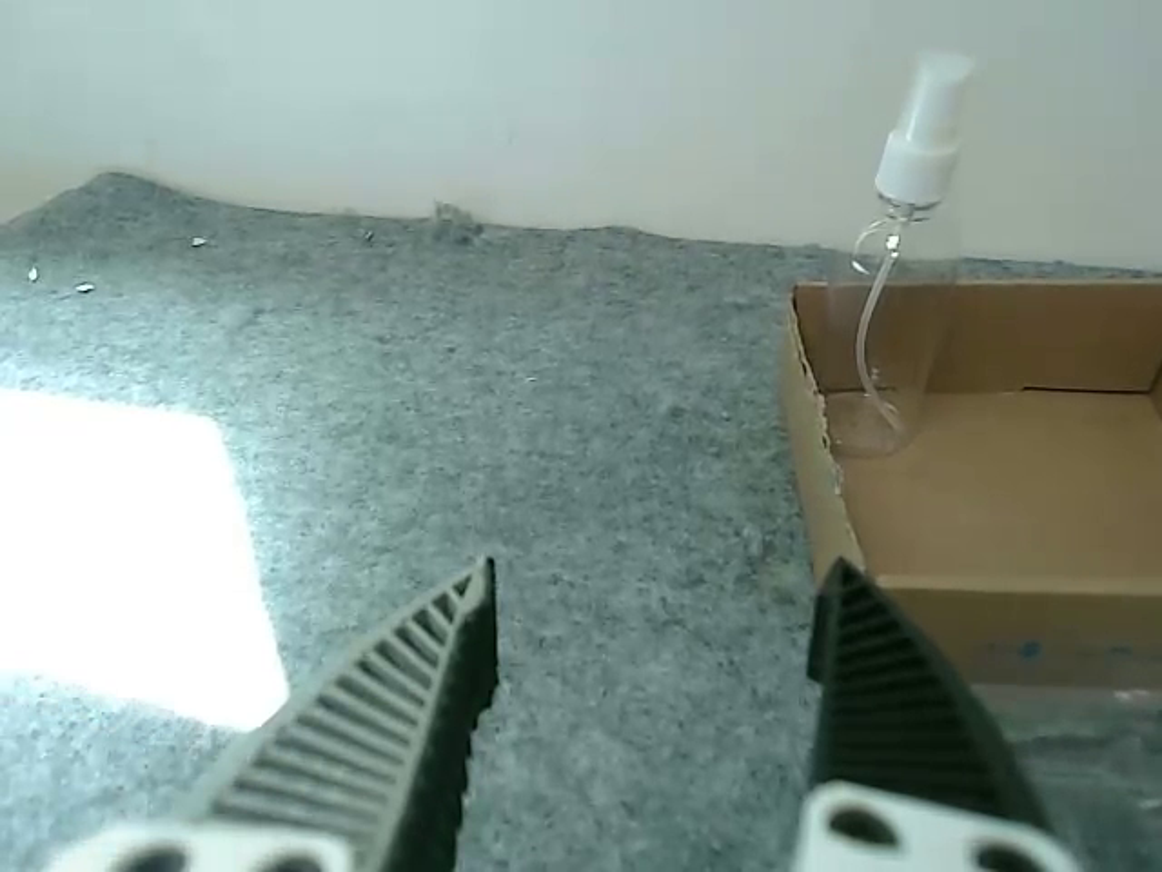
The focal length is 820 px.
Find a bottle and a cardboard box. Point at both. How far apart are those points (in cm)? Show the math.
Bottle: at (890, 289), depth: about 35.4 cm
Cardboard box: at (1010, 527), depth: about 36.6 cm
Gap in the image plane: about 11.9 cm
Depth gap = 36.6 - 35.4 = 1.2 cm
Distance = sqrt(gap in the image plane^2 + depth gap^2) = sqrt(11.9^2 + 1.2^2) = 12.0 cm
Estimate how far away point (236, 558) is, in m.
0.36
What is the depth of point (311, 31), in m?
0.57
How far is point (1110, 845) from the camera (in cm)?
24.7
